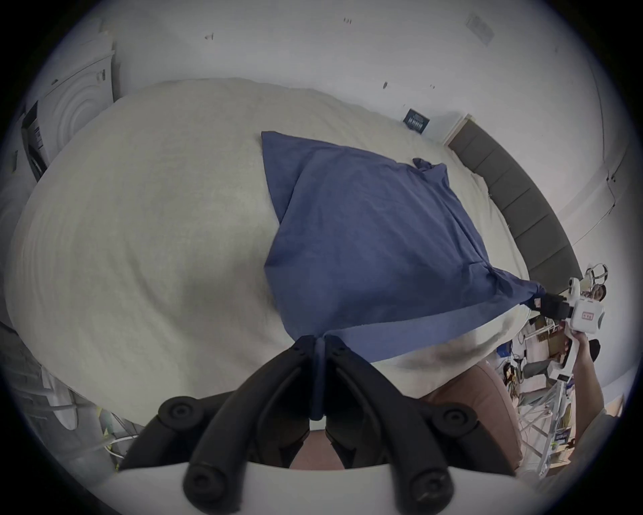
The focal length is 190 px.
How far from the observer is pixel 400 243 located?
320 millimetres

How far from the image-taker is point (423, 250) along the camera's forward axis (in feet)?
1.103

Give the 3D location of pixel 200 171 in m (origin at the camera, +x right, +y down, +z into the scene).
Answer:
(-0.202, -0.145, 0.254)

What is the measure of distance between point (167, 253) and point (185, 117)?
0.420m

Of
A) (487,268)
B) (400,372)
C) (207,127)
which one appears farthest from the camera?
(487,268)

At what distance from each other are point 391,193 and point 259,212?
288mm

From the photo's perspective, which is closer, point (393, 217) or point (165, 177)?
point (165, 177)

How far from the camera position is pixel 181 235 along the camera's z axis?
201mm

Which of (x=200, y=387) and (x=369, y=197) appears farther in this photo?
(x=369, y=197)

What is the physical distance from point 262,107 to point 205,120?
0.605ft

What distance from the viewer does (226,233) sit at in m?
0.225

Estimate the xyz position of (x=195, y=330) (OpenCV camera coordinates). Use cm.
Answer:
(-13.4, 7.7, 16.4)

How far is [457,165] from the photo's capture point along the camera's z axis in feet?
2.543

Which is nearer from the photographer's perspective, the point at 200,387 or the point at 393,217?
the point at 200,387

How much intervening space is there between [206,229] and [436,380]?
1.302 feet

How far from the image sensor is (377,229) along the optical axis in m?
0.318

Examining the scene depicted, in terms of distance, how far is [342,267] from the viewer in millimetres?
258

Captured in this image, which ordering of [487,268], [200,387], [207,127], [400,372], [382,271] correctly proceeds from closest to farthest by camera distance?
[200,387] < [400,372] < [382,271] < [207,127] < [487,268]

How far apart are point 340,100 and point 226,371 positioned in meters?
1.061

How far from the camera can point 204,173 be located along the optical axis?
255 millimetres

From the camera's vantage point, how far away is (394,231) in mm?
331

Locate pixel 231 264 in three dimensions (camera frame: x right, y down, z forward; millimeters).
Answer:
(-108, 7, 210)

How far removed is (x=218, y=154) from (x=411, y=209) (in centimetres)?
41.4
